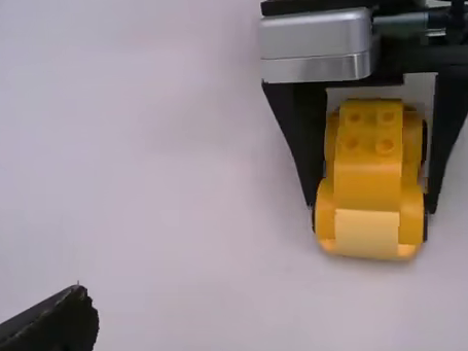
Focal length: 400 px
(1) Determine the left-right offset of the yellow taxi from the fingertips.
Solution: 4.0 centimetres right to line up with the yellow taxi.
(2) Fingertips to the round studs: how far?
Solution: Estimated at 11.9 centimetres.
